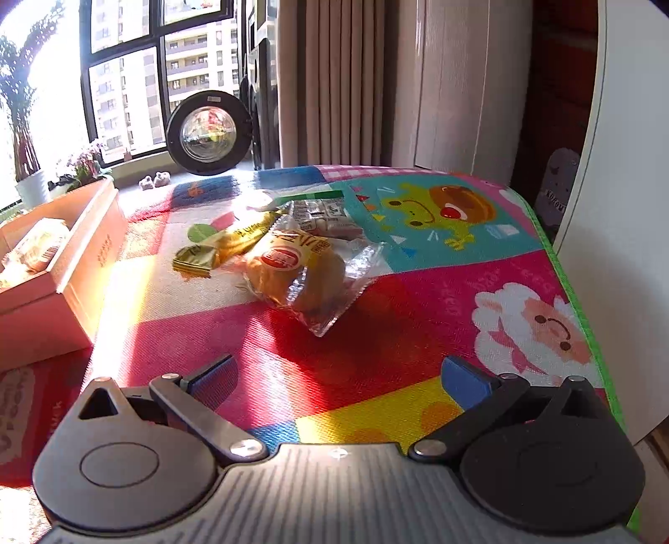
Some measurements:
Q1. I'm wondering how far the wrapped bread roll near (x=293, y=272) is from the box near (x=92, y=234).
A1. About 7.5 inches.

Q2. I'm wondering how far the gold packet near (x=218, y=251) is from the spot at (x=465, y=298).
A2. About 7.1 inches.

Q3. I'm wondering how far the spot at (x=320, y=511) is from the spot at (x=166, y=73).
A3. About 106.2 inches.

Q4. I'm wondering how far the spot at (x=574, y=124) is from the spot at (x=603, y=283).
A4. About 18.0 inches.

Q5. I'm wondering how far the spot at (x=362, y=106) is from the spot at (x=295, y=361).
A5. About 30.6 inches.

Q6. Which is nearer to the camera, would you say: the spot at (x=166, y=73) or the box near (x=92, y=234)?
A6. The box near (x=92, y=234).

